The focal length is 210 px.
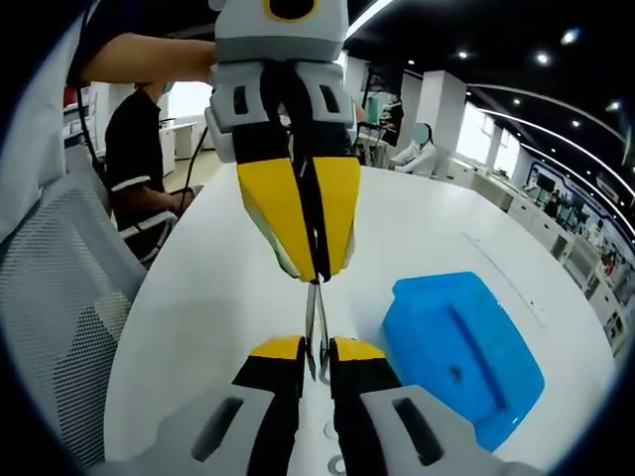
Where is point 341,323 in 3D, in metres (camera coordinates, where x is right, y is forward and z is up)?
(0.021, 0.186, -0.076)

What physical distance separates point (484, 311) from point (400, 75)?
6.316 feet

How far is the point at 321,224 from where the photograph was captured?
7.7 cm

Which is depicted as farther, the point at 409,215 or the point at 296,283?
the point at 409,215

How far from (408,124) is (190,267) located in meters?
4.937

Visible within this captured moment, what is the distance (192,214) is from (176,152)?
13.573 feet

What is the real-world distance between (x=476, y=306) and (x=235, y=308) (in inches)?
10.00

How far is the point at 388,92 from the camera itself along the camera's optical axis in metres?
1.434

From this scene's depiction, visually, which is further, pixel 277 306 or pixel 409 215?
pixel 409 215

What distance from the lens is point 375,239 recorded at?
1.041ft

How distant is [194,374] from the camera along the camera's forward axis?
0.389ft

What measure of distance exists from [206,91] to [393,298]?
16.050 feet

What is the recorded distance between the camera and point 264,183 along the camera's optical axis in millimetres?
71

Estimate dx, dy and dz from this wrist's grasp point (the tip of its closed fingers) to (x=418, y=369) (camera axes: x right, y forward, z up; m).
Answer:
(0.071, 0.000, -0.034)

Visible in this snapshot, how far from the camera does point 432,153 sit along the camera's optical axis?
1812 mm

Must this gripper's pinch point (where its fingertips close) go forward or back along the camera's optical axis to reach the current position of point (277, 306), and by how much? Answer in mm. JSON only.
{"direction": "forward", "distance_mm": 67}

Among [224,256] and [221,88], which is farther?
[224,256]

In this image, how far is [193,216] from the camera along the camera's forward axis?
301 millimetres

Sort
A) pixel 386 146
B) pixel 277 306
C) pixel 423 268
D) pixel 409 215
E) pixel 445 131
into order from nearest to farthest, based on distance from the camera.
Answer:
pixel 277 306, pixel 423 268, pixel 409 215, pixel 386 146, pixel 445 131

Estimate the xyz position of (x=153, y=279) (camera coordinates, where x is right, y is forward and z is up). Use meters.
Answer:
(-0.190, 0.183, -0.042)

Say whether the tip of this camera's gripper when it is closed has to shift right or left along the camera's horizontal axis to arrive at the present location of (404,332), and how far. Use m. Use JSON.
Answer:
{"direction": "right", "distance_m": 0.065}

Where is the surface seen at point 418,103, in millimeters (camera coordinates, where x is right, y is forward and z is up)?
(2209, 3543, 3112)

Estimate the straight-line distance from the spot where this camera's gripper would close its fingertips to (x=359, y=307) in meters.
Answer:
0.088

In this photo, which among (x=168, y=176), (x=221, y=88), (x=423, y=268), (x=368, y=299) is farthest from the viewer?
(x=168, y=176)

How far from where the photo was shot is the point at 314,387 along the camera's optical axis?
132 mm

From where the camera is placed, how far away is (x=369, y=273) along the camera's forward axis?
0.252m

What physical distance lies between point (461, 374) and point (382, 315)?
0.356ft
